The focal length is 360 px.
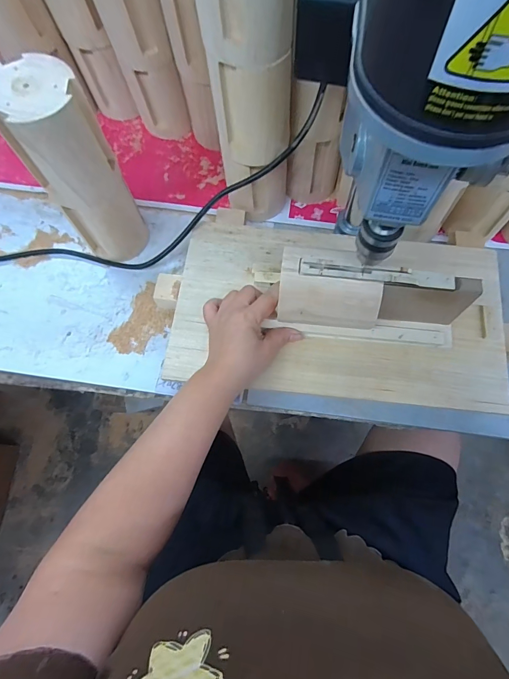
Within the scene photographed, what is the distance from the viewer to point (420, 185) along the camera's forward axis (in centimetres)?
21.3

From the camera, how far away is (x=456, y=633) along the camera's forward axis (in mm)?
196

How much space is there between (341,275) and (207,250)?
19.3 centimetres

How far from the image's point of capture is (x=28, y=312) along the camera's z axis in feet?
1.556

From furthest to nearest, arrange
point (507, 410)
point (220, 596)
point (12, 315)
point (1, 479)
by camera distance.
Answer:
point (1, 479) > point (12, 315) > point (507, 410) > point (220, 596)

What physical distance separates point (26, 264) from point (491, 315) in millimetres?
586

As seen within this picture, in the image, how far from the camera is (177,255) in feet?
1.620

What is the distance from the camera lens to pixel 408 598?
212mm

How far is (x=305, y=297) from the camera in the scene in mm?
343

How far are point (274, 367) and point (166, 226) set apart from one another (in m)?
0.269

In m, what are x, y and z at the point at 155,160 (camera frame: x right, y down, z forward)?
(-0.142, -0.261, 0.558)

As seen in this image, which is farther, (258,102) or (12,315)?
(12,315)

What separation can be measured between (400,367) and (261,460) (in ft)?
2.437

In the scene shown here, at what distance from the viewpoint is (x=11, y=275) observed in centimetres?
49.5

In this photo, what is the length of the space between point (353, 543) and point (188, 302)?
0.336 m

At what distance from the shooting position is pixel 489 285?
16.34 inches

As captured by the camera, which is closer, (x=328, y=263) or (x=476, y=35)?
(x=476, y=35)

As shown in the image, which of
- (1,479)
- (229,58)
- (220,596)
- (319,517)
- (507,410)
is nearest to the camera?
(220,596)

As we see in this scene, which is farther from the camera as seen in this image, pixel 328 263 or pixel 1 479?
pixel 1 479

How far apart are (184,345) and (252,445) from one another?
717mm

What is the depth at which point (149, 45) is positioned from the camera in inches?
17.96

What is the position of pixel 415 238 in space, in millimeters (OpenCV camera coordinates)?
(215, -132, 463)

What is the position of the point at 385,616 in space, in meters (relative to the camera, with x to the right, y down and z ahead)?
(0.079, 0.166, 0.196)
